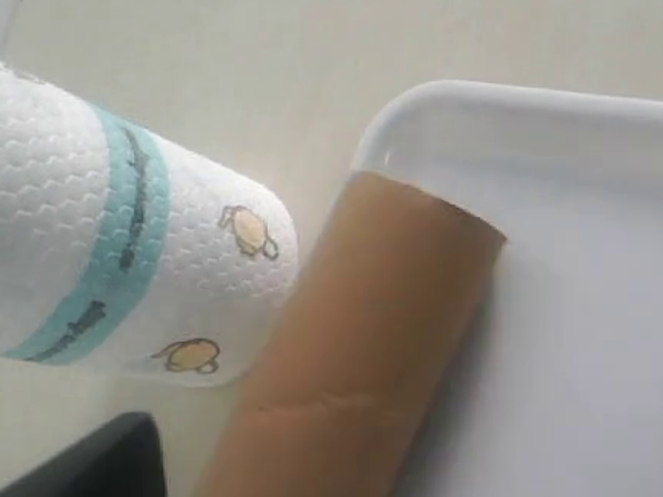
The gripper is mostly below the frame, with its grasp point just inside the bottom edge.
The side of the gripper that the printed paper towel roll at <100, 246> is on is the left.
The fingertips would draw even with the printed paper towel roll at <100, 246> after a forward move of 98 millimetres.
